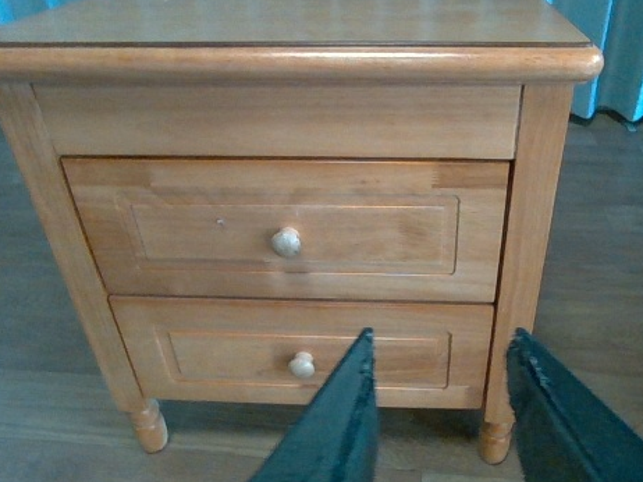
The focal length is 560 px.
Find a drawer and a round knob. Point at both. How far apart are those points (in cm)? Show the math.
Drawer: at (177, 227), depth ≈ 48.8 cm
Round knob: at (284, 241), depth ≈ 46.8 cm
Difference across the image ≈ 9.9 cm
Depth difference = 48.8 - 46.8 = 2.0 cm
Distance = √(difference across the image² + depth difference²) = √(9.9² + 2.0²) = 10.1 cm
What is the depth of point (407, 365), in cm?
56.6
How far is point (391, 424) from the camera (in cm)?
70.8
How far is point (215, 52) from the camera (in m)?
0.40
